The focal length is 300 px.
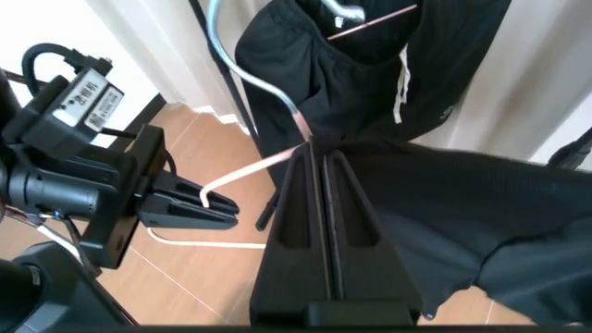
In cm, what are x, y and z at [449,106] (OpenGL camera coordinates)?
(33.2, 13.0, -63.1)

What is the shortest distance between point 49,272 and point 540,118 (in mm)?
969

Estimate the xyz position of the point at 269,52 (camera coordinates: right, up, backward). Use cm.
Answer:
(-3.8, 18.4, -47.4)

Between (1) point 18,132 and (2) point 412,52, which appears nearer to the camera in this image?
(1) point 18,132

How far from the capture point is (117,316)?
37.8 centimetres

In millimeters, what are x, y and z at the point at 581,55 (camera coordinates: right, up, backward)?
(511, 200, -520)

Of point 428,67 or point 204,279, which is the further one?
point 204,279

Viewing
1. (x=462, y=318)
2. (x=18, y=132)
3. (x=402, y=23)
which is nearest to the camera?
(x=18, y=132)

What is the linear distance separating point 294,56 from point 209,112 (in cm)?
132.9

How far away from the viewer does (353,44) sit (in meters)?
0.458

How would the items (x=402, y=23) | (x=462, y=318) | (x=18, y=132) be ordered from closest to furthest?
(x=18, y=132) < (x=402, y=23) < (x=462, y=318)

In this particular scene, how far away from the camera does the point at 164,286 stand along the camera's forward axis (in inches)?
46.06

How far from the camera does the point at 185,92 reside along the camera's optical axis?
1.563m

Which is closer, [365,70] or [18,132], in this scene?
[18,132]

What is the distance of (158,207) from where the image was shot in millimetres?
253

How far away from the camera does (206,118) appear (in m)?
1.697

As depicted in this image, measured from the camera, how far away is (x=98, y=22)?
1301mm

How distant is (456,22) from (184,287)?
1197 mm

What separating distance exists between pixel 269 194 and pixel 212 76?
573 millimetres

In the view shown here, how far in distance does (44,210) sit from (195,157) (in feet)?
4.650

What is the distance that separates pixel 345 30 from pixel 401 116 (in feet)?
0.639

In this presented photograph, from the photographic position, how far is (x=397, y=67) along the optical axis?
463 millimetres

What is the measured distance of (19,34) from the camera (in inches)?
42.46
